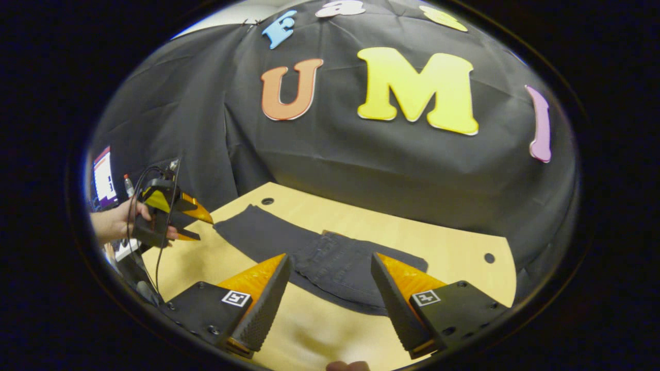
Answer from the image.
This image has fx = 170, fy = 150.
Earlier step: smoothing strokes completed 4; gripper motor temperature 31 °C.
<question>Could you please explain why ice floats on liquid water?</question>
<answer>Ice floats because it is less dense than liquid water.</answer>
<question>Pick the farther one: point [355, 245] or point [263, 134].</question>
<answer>point [263, 134]</answer>
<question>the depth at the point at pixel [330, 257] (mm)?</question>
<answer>347 mm</answer>
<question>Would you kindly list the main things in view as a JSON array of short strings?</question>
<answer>["colourful letters", "black backdrop", "light wooden table", "dark folded cloth", "black and orange gripper jaws", "person's hand"]</answer>
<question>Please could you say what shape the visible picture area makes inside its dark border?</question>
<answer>A rounded, roughly oval shape</answer>
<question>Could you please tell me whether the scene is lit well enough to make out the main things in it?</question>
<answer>Yes, the scene is lit well enough to make out the main things clearly.</answer>
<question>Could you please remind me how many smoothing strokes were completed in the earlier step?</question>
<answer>4 strokes</answer>
